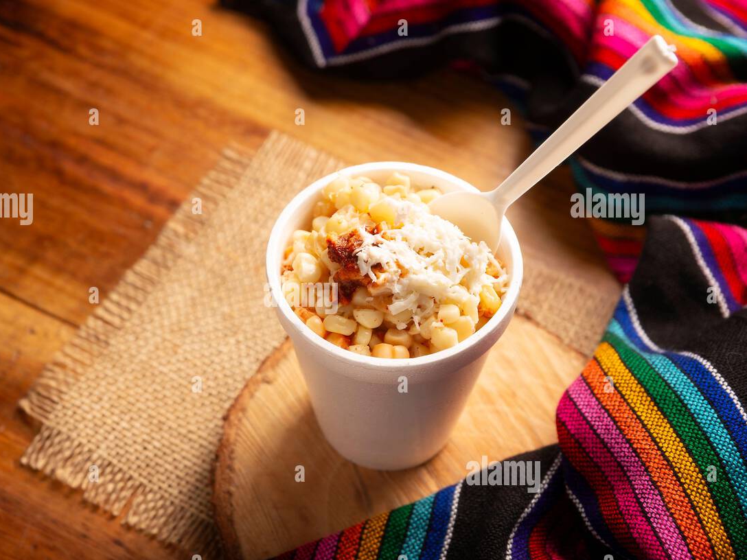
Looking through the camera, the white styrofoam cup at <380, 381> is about 16.5 inches away.
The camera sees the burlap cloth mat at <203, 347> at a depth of 22.4 inches.
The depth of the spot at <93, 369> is 22.3 inches.
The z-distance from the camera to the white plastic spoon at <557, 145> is 15.8 inches.
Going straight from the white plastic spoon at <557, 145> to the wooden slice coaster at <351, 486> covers 6.5 inches.
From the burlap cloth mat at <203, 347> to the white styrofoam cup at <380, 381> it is 6.6 inches.
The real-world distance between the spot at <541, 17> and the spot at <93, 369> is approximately 11.3 inches.
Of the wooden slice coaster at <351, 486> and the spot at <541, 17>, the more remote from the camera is the spot at <541, 17>.
